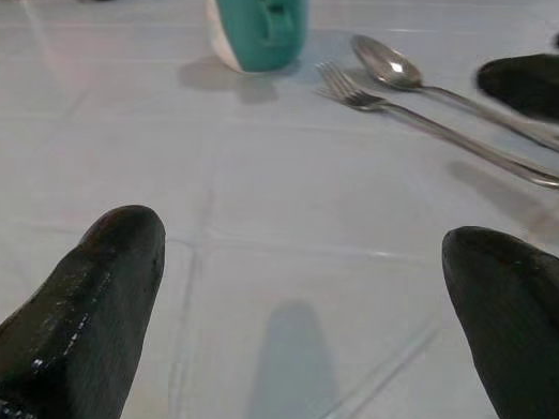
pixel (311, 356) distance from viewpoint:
0.15 meters
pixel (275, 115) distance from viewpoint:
0.28 meters
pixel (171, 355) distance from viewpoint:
0.14 meters
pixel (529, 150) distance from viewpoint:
0.24 meters
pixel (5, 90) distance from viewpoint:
0.33 meters
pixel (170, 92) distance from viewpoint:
0.31 meters
